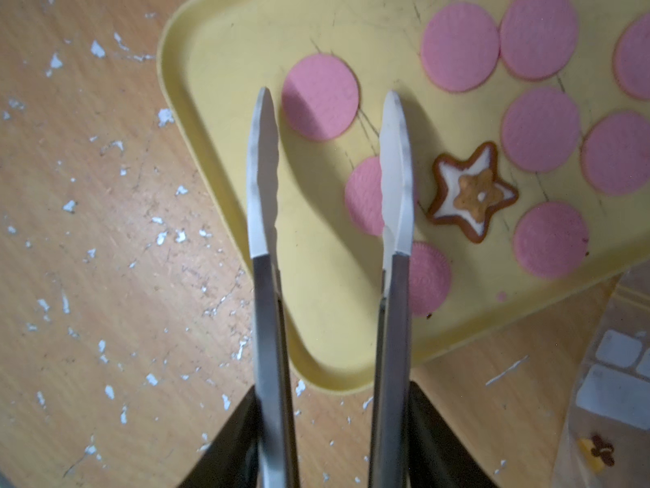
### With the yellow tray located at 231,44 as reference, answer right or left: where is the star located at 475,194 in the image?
right

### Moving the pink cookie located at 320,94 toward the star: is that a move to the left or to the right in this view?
right

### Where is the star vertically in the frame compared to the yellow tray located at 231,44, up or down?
down

